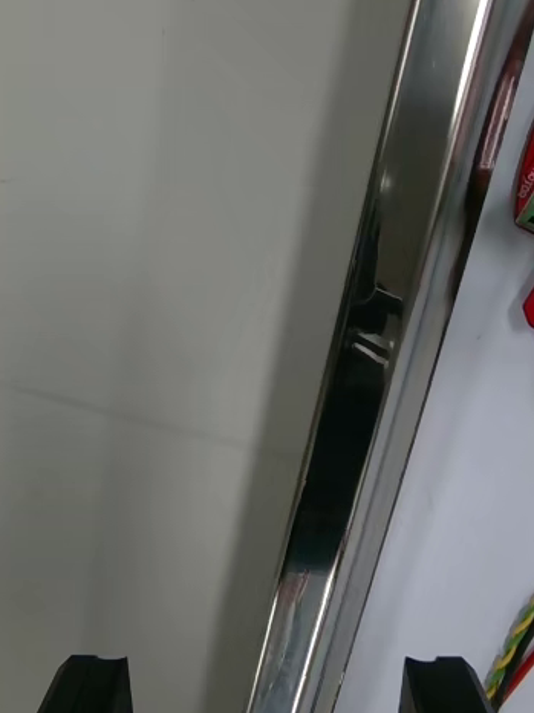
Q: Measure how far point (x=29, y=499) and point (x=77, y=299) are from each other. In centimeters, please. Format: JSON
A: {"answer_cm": 5.4}
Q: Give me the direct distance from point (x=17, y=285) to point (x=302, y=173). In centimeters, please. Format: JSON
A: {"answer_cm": 6.8}
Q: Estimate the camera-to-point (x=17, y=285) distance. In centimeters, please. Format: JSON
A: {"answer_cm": 13.6}
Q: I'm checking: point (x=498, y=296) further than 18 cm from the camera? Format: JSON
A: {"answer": false}
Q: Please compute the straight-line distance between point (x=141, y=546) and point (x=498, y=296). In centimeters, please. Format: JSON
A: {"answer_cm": 10.3}
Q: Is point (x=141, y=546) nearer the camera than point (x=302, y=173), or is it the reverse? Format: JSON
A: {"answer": "point (x=302, y=173)"}
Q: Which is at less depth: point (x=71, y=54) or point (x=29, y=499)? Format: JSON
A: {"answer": "point (x=71, y=54)"}
